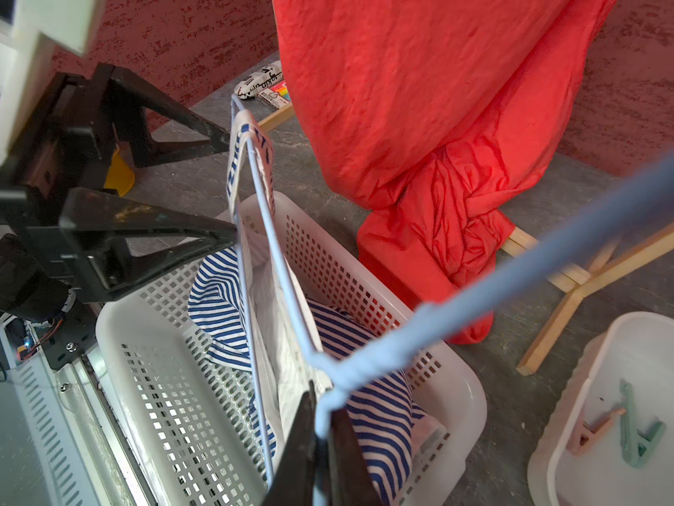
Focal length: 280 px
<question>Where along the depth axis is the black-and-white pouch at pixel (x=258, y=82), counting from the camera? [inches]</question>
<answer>Close to 25.5 in.</answer>
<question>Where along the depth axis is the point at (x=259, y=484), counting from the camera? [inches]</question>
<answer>Close to 12.3 in.</answer>
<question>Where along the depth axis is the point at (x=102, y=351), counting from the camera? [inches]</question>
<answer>Close to 11.2 in.</answer>
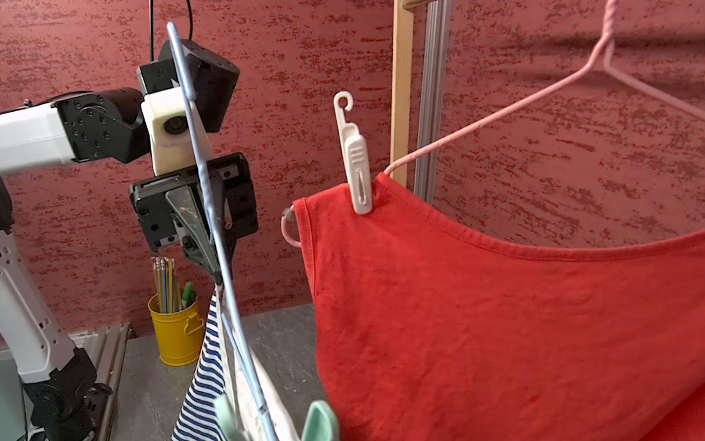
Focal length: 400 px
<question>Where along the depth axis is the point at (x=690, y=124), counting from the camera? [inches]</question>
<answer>Close to 19.8 in.</answer>
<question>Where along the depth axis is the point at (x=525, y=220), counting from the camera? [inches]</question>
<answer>Close to 28.8 in.</answer>
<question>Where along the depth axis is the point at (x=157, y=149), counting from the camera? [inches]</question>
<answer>Close to 11.2 in.</answer>
